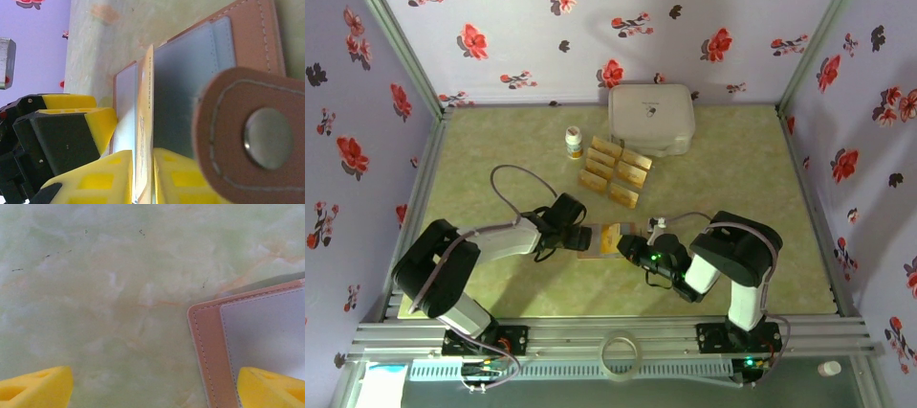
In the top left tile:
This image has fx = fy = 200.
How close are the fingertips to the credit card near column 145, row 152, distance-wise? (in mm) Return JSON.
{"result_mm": 5}
